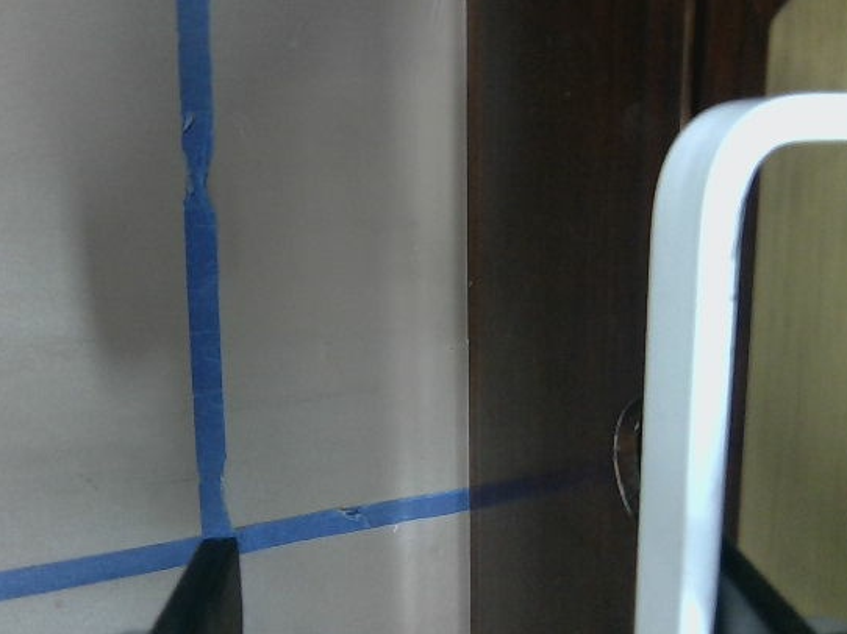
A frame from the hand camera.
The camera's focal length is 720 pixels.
Query: tool tip to the drawer at [575, 224], distance please
A rough figure will do.
Result: Approximately 4 in
Query: Where does the small white handle at [693, 383] sit, left or right, with respect to the gripper?
Result: Right
